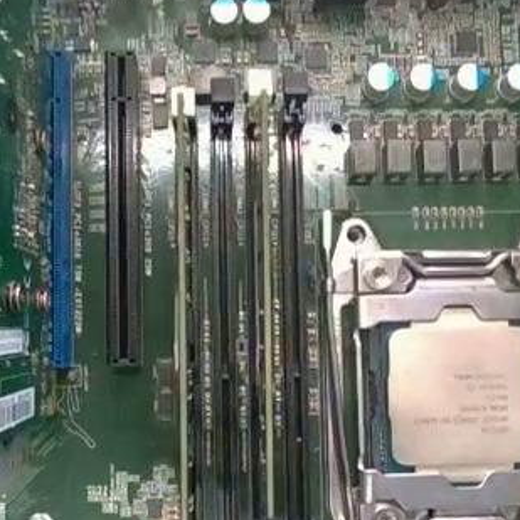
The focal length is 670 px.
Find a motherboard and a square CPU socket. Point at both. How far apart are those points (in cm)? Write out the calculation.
Motherboard: pixel (147, 222), depth ≈ 19.5 cm
Square CPU socket: pixel (465, 377), depth ≈ 18.8 cm
Gap in the image plane ≈ 10.1 cm
Depth gap = 19.5 - 18.8 = 0.7 cm
Distance = sqrt(gap in the image plane^2 + depth gap^2) = sqrt(10.1^2 + 0.7^2) = 10.1 cm
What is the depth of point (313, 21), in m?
0.201
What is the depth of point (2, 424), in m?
0.141
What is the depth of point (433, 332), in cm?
18.9
